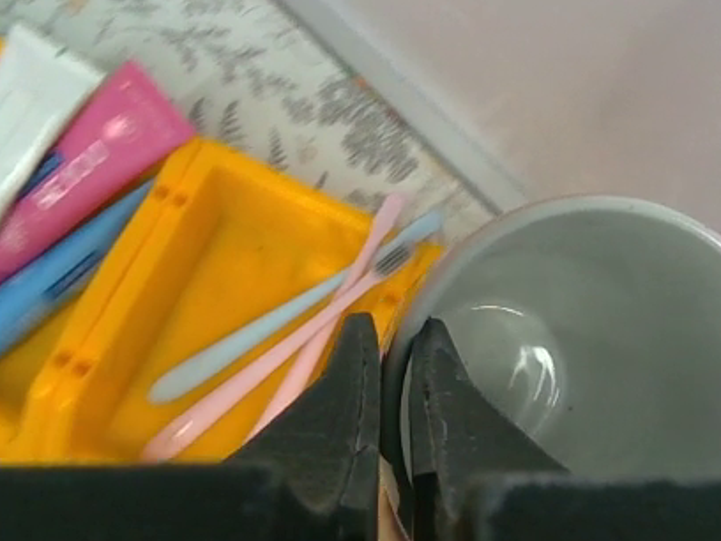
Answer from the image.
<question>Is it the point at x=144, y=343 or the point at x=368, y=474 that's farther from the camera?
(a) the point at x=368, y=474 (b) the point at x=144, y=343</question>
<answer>(b) the point at x=144, y=343</answer>
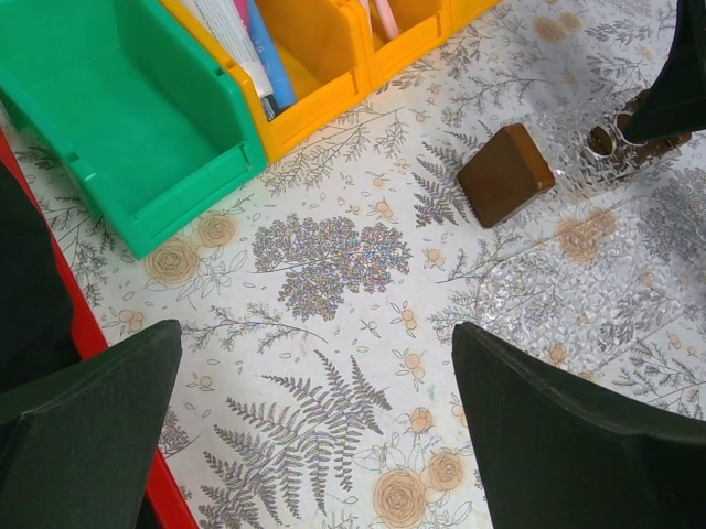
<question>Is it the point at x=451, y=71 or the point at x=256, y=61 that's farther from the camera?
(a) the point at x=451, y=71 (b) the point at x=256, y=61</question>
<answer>(a) the point at x=451, y=71</answer>
